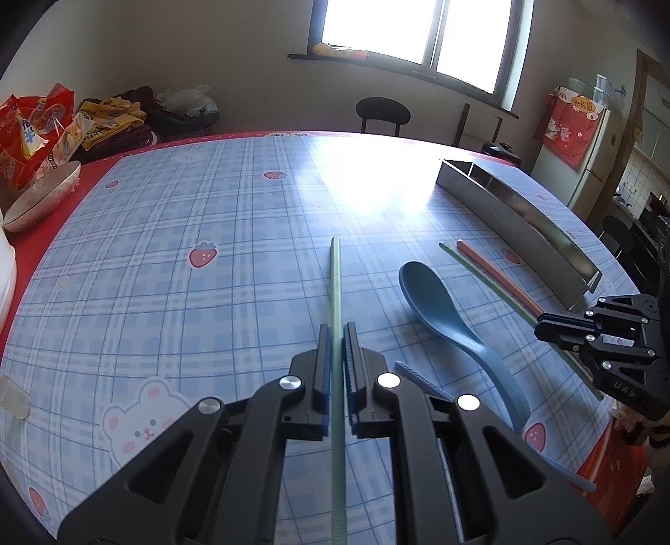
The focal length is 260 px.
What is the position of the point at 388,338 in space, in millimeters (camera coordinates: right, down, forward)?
(35, 45, 162)

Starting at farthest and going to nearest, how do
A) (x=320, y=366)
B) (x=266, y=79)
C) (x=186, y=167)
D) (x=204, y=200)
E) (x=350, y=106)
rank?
(x=350, y=106) > (x=266, y=79) > (x=186, y=167) > (x=204, y=200) > (x=320, y=366)

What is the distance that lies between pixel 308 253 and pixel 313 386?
0.142m

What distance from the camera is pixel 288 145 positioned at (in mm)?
402

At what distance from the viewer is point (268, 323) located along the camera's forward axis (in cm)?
15.9

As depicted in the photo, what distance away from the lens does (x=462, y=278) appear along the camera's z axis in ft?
0.705

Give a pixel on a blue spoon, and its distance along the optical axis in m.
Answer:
(444, 314), 0.168 m

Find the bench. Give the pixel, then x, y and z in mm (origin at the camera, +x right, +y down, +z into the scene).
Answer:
[360,184], at (32, -109, 317)

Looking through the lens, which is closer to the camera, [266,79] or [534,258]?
[534,258]

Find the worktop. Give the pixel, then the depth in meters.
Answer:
(167, 293), 0.161 meters

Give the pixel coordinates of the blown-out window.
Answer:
(419, 31)

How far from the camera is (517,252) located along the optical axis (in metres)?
0.261

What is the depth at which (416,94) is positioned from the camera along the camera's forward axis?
42.96 inches

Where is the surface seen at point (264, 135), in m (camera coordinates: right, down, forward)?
(-0.135, -0.257, 0.437)

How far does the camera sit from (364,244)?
0.228 meters

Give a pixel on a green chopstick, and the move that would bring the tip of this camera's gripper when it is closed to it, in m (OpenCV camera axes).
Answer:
[336, 284], offset (0.001, -0.025, 0.040)

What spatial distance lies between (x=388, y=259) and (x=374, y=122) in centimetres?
116.3

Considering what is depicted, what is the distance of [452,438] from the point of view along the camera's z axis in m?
0.061

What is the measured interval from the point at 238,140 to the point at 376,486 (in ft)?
1.648

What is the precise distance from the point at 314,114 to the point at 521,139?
1.592 meters

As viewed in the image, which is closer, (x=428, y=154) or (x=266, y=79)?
(x=428, y=154)

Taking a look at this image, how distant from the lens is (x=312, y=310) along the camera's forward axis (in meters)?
0.171
